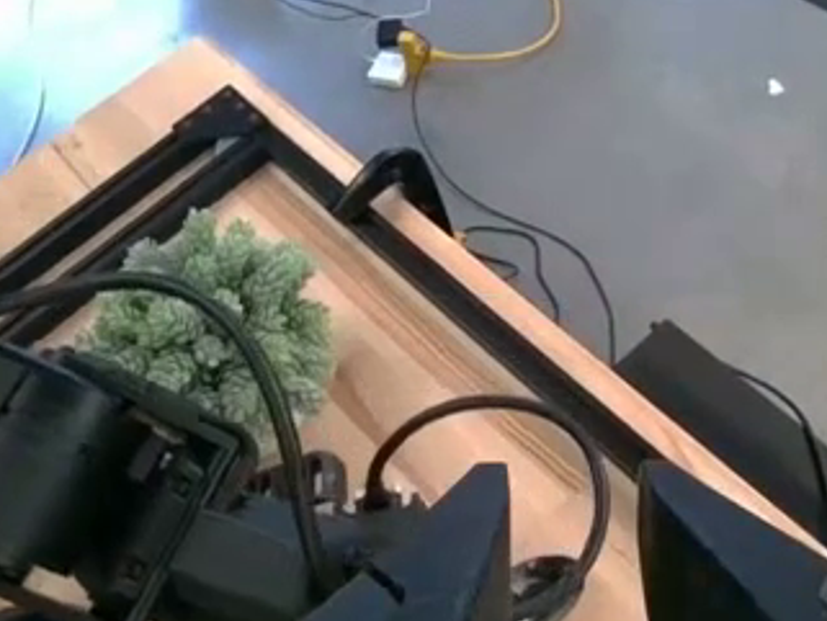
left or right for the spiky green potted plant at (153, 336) left
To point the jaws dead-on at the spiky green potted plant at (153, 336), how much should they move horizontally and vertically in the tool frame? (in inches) 7.8in to the left and 3.6in down
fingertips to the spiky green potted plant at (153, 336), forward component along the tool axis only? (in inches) approx. 12.7in
